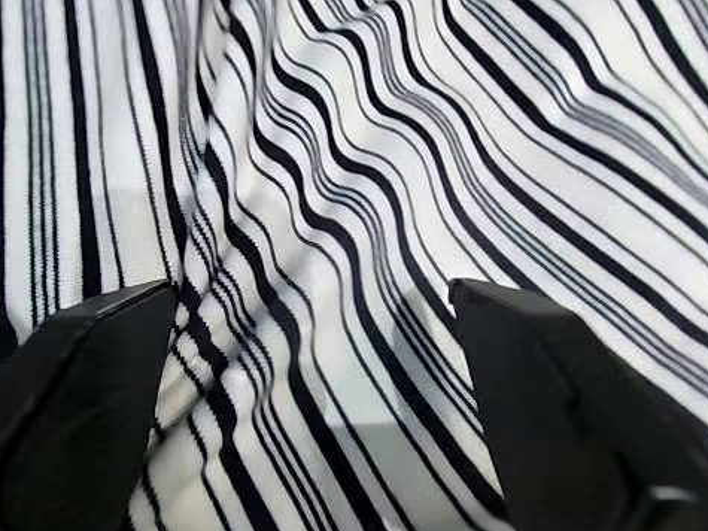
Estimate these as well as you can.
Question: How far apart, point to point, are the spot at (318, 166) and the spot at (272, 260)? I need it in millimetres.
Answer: From the spot at (318, 166) to the spot at (272, 260) it is 33 mm.

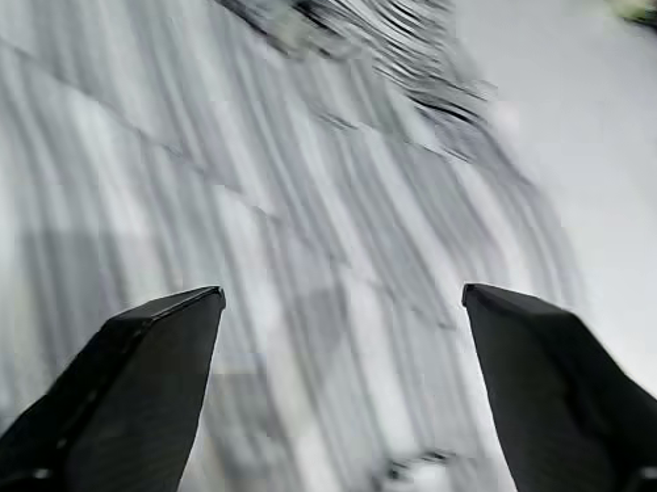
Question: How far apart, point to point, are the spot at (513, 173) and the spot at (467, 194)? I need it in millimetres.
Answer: From the spot at (513, 173) to the spot at (467, 194) it is 66 mm.

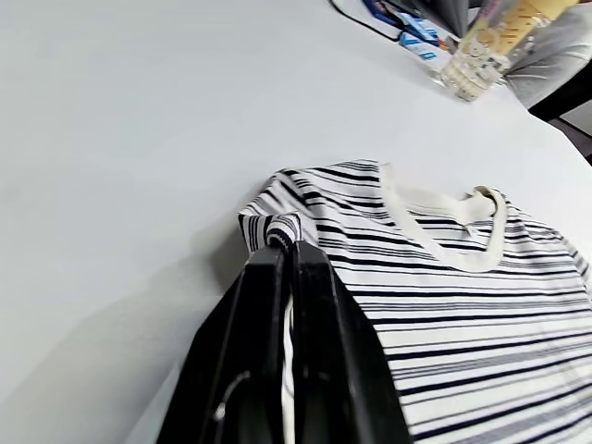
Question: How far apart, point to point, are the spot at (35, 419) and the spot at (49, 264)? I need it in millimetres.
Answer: From the spot at (35, 419) to the spot at (49, 264) it is 57 mm.

